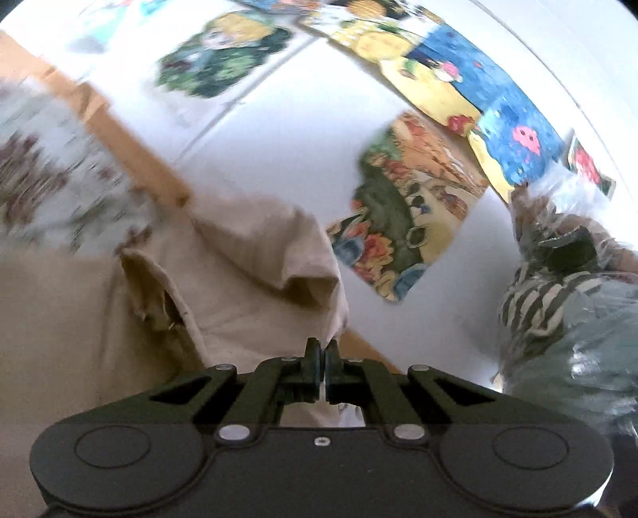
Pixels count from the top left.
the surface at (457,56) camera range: 24 in
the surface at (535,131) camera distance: 25 in
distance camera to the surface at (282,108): 23 in
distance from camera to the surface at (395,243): 24 in
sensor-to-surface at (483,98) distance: 24 in
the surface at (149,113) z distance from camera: 22 in
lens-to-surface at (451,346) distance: 25 in
